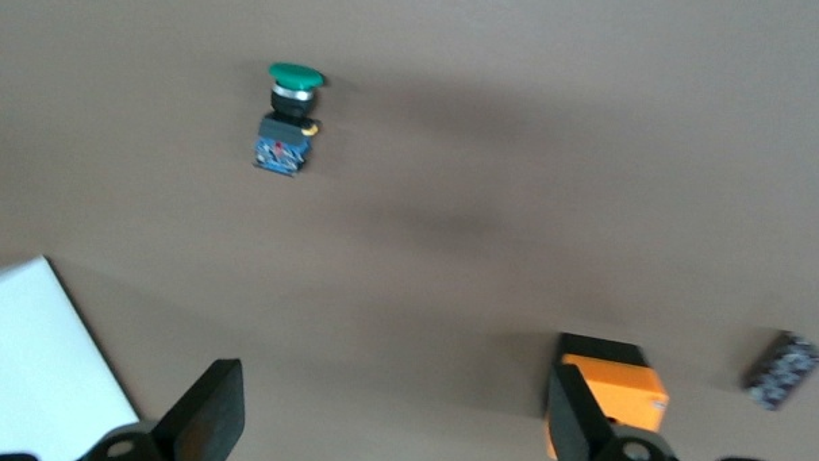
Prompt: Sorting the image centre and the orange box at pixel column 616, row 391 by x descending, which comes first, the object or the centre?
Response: the object

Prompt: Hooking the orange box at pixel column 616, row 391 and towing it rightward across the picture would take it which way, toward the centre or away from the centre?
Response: away from the centre

